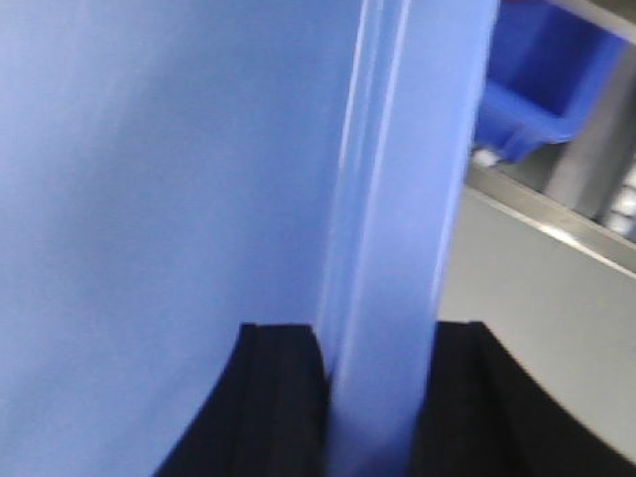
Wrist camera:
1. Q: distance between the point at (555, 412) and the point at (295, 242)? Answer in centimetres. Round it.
8 cm
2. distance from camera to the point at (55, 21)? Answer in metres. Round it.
0.16 m
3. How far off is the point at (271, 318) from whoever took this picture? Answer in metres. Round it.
0.15 m
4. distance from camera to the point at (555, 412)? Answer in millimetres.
84 mm
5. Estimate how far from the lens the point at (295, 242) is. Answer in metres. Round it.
0.16 m
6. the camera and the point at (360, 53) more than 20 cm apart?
No
